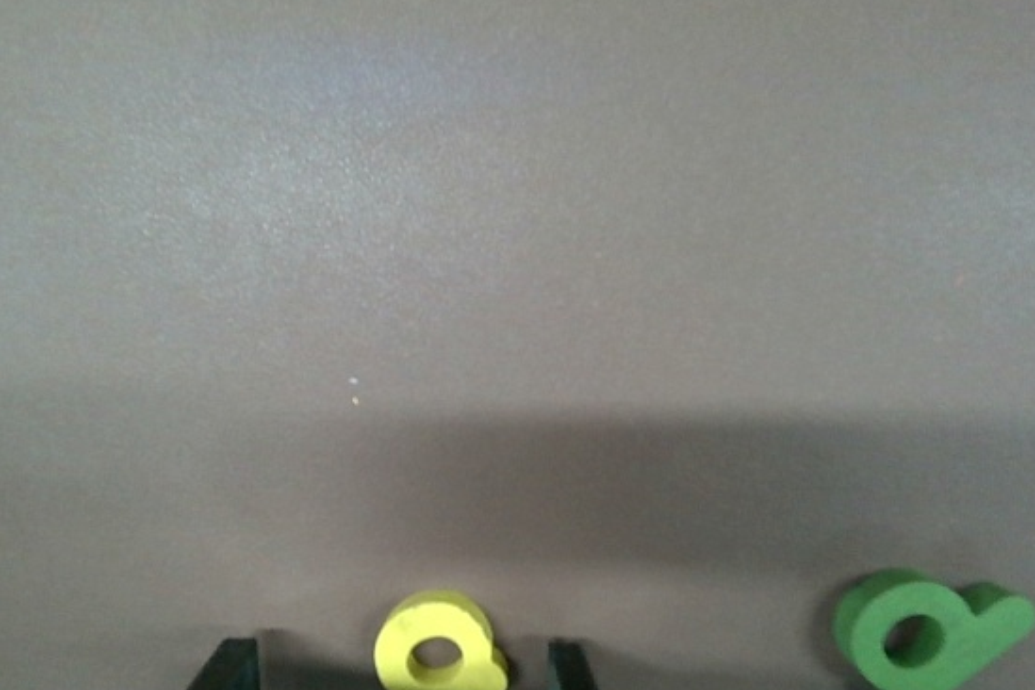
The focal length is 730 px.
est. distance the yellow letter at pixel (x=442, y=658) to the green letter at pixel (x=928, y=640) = 98 mm.
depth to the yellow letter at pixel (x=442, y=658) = 155 mm.
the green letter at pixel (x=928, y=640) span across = 30 mm.
